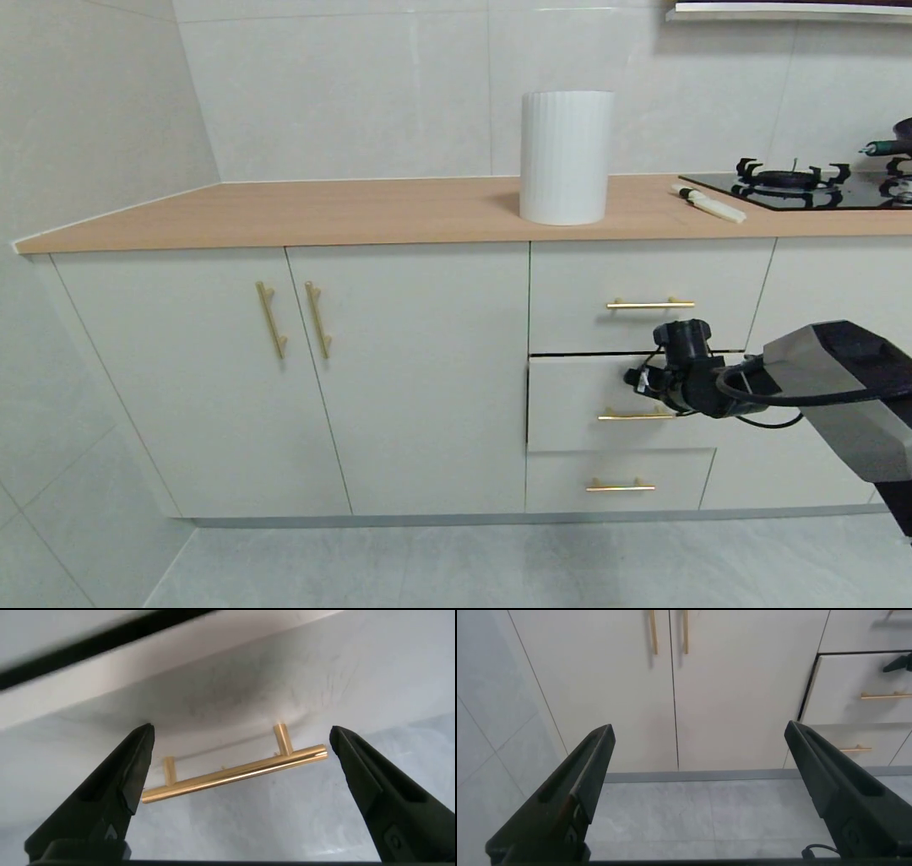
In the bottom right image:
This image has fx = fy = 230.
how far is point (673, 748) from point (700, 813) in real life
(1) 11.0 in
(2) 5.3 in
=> (1)
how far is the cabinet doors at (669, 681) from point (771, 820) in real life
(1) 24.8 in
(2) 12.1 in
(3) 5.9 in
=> (1)
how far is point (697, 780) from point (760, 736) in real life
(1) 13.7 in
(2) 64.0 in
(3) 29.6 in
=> (1)
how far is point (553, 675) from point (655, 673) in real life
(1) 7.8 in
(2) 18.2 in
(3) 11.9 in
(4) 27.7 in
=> (3)
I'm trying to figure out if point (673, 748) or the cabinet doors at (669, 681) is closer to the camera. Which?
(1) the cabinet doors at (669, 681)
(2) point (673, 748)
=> (1)
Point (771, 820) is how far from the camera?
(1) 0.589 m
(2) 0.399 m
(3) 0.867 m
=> (3)
